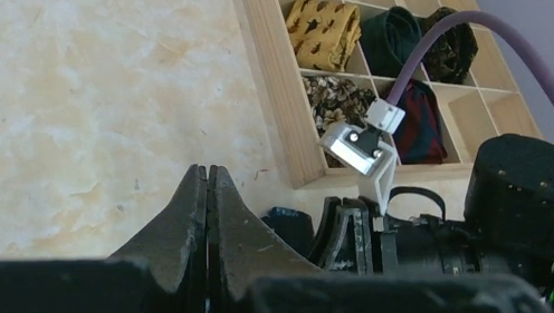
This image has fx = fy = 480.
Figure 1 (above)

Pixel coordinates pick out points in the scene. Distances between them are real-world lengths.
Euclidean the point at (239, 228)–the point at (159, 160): 337 mm
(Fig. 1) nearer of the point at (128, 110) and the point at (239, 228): the point at (239, 228)
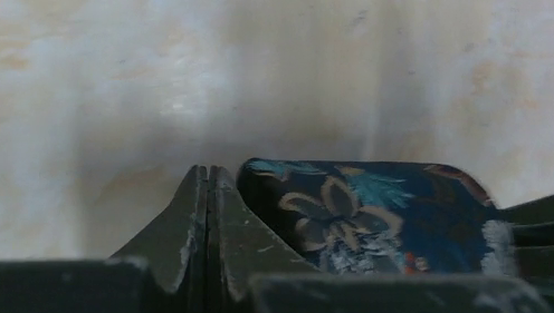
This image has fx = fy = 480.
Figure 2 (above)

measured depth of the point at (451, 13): 198 mm
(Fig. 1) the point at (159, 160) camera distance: 421 mm
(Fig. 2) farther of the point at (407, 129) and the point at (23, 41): the point at (407, 129)
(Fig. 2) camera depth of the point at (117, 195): 139 mm
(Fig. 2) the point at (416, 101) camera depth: 198 mm
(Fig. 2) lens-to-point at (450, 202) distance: 134 mm
